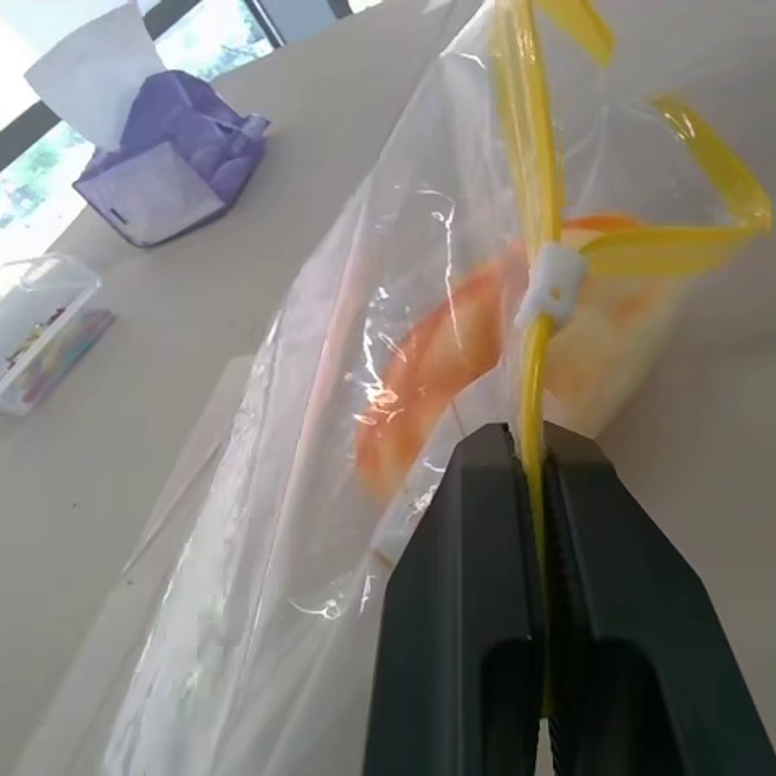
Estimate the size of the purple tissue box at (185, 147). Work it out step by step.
Actual size ≈ 12.2 cm
Endpoints: (124, 236), (219, 99)
Size in pixels = √((219 − 124)² + (236 − 99)²) = 167 px
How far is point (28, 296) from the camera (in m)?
0.418
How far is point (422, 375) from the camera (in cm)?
15.8
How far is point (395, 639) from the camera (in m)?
0.062
